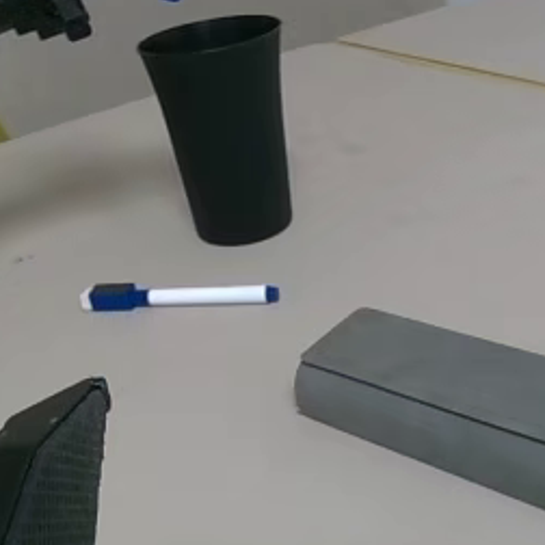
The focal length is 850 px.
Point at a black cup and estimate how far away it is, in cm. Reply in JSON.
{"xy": [213, 70], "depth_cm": 46.1}
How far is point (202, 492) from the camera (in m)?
0.33
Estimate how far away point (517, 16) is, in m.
0.88
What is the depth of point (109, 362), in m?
0.43
